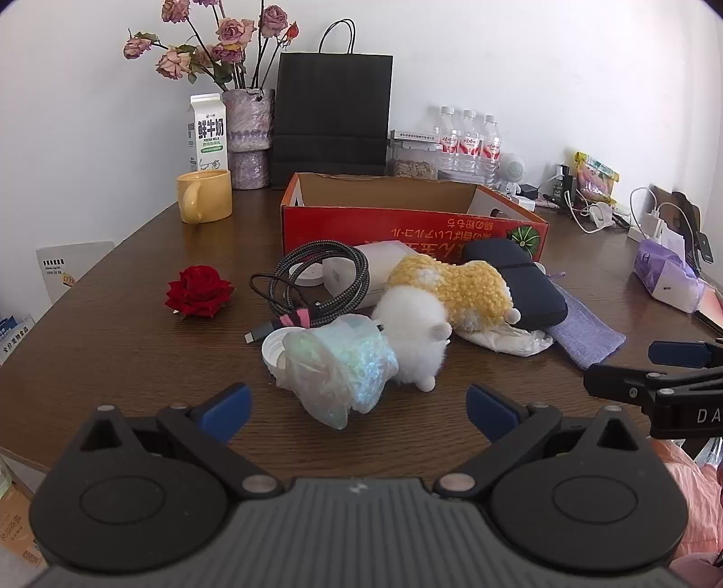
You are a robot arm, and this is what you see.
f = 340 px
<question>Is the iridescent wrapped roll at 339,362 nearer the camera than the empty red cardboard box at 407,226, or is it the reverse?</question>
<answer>the iridescent wrapped roll</answer>
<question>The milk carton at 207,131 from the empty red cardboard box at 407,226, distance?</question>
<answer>521 mm</answer>
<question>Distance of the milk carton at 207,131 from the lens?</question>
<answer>594 mm</answer>
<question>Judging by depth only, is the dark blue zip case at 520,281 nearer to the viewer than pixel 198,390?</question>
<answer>no</answer>
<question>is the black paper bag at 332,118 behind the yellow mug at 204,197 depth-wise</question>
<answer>yes</answer>
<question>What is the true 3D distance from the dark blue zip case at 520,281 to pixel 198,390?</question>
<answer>286 mm</answer>
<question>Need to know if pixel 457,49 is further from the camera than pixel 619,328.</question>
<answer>yes</answer>
